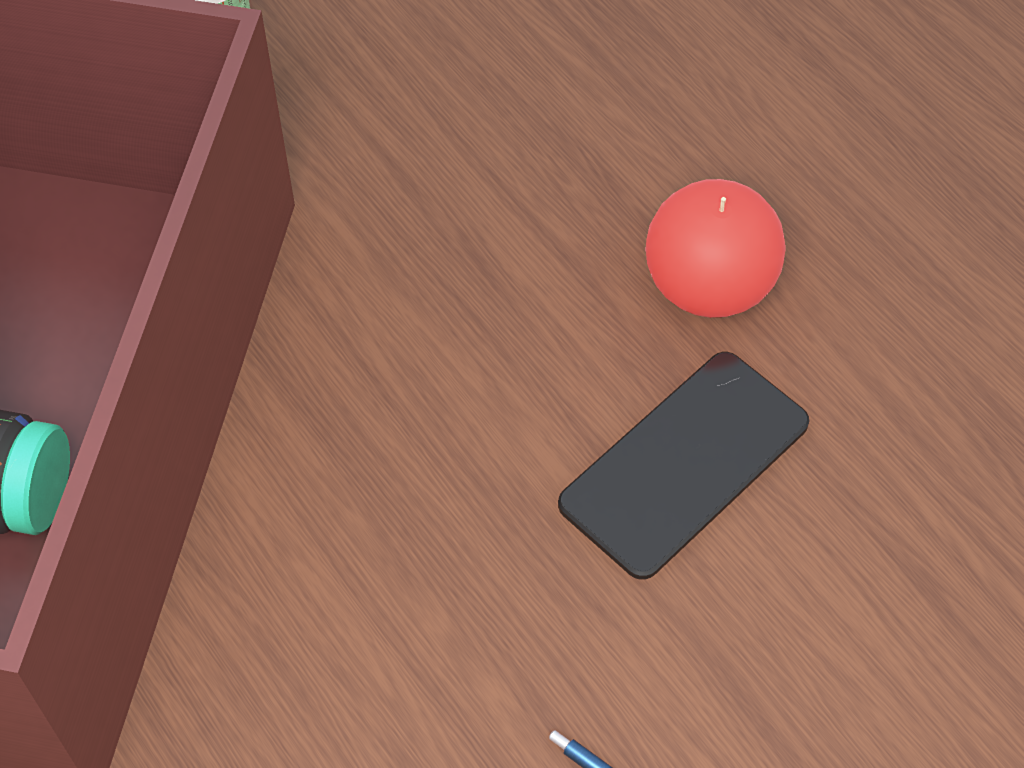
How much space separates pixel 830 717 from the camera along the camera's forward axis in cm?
91.3

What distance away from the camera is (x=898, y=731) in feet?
2.98

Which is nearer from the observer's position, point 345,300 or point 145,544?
point 145,544

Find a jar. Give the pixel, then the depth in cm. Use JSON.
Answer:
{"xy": [31, 472], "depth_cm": 91.7}

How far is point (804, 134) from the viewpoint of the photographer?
1112 mm

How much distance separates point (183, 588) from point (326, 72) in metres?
0.37

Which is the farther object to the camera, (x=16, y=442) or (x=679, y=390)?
(x=679, y=390)

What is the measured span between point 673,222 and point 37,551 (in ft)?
1.29

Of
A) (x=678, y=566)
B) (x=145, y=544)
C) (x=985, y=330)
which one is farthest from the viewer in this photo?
(x=985, y=330)

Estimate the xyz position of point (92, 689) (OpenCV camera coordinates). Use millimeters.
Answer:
(-201, 146, 849)

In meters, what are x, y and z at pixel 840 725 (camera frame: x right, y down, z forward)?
(0.168, 0.175, 0.911)

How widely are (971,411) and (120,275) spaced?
0.50m

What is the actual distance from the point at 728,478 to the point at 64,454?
1.186ft

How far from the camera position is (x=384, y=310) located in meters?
1.04

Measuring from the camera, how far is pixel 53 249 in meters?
1.06

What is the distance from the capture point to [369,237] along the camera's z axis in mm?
1071

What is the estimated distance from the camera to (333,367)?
1.02 meters

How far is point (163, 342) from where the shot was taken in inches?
34.14
